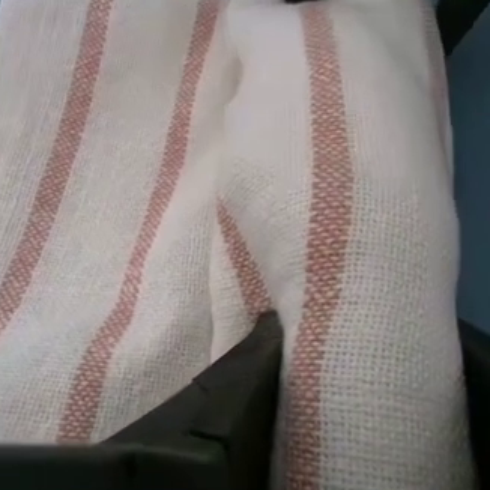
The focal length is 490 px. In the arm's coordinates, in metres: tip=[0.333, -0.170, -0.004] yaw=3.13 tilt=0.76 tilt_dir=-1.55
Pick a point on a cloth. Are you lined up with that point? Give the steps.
Cloth: at (199, 181)
Where the gripper would land if it went straight down: (357, 345)
Gap right in the picture ≈ -0.045 m
Gap up in the picture ≈ 0.054 m
Picture right, in the arm's axes = (cos(yaw), sin(yaw)) = (cos(3.13), sin(3.13)) = (-1.000, 0.012)
Picture up, in the arm's axes = (-sin(yaw), cos(yaw)) = (-0.012, -1.000)
Move = gap right × picture right + gap up × picture up = -0.045 × (-1.000, 0.012) + 0.054 × (-0.012, -1.000) = (0.044, -0.055) m
Target = tip + move = (0.333, -0.170) + (0.044, -0.055) = (0.377, -0.225) m
Distance to move = √(0.044² + (-0.055)²) = 0.070 m
Lined up (within 0.02 m)? 0.070 ≥ 0.02, so no
